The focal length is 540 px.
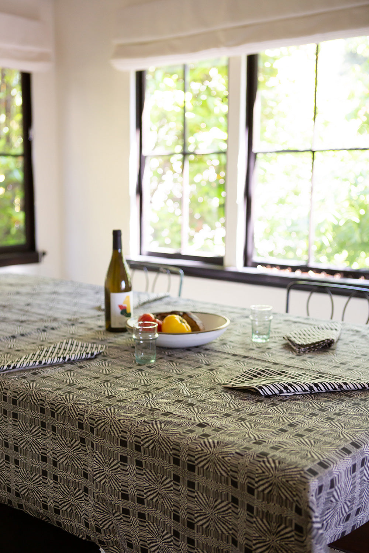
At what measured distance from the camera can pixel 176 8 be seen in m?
3.54

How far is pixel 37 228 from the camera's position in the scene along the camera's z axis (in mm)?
4488

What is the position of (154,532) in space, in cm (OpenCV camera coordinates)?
(-5, 47, 100)

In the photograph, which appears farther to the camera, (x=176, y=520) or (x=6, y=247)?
(x=6, y=247)

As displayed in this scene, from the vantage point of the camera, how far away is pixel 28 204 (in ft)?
14.6

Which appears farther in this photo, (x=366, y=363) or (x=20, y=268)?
(x=20, y=268)

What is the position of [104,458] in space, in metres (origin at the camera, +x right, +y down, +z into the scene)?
(-0.16, 0.36, 1.06)

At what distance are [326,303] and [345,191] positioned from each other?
0.66 metres

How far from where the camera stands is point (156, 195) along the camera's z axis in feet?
13.3

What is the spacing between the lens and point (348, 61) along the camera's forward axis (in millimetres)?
3057

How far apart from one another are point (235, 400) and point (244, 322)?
2.47ft

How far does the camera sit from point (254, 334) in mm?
1638

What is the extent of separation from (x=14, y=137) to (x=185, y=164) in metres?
1.45

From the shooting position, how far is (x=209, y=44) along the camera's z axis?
3418mm

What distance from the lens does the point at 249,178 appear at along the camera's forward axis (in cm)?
354

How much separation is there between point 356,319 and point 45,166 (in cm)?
279

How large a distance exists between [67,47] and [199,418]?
157 inches

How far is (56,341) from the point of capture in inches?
63.8

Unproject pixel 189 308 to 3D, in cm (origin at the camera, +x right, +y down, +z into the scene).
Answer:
(2, 12, 206)

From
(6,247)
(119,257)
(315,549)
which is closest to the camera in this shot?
(315,549)

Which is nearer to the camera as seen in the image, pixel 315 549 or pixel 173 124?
pixel 315 549

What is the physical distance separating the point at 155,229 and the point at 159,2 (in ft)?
5.12

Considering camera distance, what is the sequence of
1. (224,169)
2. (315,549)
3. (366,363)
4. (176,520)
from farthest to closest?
(224,169), (366,363), (176,520), (315,549)
